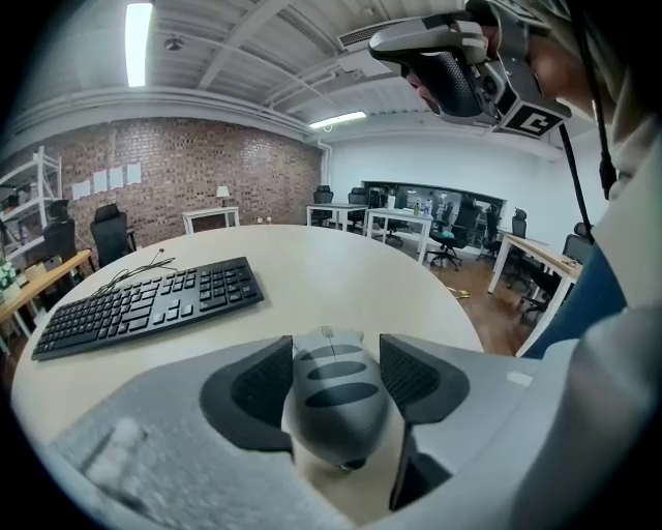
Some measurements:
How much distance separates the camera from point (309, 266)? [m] About 0.323 meters from the camera.
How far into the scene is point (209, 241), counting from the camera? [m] Somewhere near 0.472 meters.
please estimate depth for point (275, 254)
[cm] 38.0 centimeters.
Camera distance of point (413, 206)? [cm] It's 349.0 centimeters away.
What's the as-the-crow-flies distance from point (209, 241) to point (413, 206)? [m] Around 4.058 meters.
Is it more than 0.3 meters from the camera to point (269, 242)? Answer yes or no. yes
